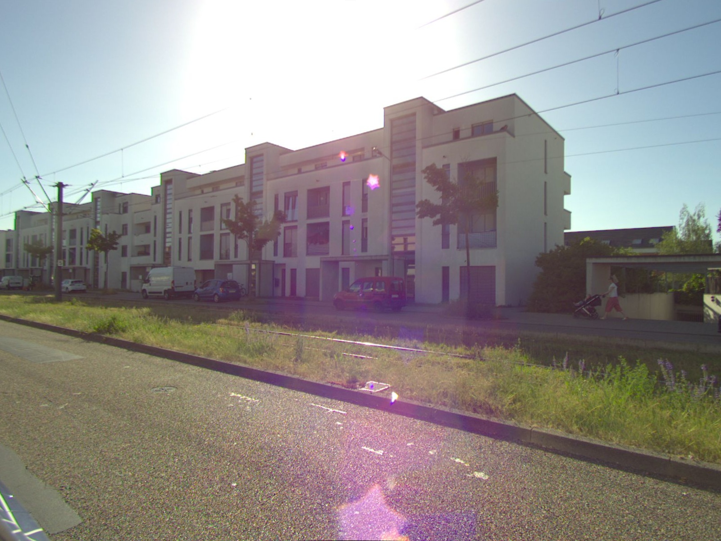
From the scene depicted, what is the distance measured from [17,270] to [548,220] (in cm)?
7702

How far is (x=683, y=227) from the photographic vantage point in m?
50.6

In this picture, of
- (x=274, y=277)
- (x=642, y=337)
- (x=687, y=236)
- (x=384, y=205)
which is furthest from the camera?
(x=687, y=236)

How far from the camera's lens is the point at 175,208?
4855 centimetres

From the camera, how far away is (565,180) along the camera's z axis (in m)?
35.6

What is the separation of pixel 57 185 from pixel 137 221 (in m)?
32.2

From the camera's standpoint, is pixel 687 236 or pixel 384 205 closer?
pixel 384 205

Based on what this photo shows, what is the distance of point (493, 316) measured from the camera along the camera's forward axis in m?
18.7

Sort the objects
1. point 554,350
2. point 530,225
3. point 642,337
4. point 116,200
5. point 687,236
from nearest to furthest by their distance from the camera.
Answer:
point 554,350
point 642,337
point 530,225
point 687,236
point 116,200

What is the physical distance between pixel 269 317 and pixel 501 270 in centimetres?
1414

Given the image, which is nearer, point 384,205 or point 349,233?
point 384,205

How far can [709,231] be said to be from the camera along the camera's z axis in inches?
1861

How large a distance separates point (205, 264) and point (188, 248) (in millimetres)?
3980

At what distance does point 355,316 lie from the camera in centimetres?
2030

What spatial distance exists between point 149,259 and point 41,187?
2676 centimetres

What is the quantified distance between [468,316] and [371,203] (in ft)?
49.0

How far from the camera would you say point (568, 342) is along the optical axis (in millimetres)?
11419

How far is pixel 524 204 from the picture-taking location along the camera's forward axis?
28055mm

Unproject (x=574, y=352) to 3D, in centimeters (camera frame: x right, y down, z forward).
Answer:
(434, 162, 919)

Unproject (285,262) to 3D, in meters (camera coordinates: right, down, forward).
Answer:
(-6.25, -0.65, 37.18)

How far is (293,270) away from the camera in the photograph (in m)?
36.7

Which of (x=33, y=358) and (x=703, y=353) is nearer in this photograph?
(x=33, y=358)

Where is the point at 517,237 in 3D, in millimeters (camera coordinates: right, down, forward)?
(9371, -1908, 27028)
